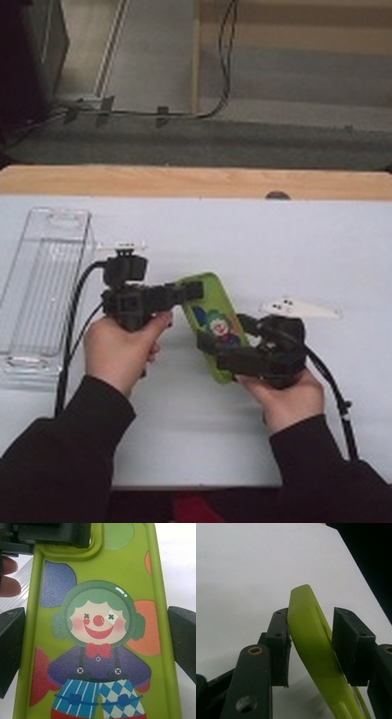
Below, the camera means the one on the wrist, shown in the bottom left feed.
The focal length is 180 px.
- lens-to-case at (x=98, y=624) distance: 8.3cm
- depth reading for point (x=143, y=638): 8.2cm
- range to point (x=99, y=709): 7.0cm
